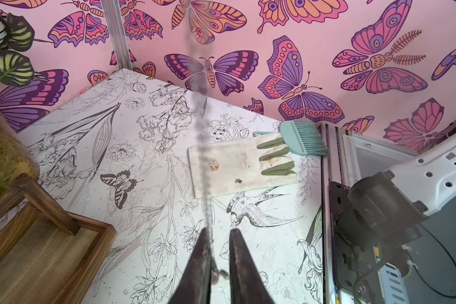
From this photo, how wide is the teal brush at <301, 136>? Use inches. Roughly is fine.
Approx. 4 in.
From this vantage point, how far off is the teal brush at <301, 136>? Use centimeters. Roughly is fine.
Approx. 54 cm.
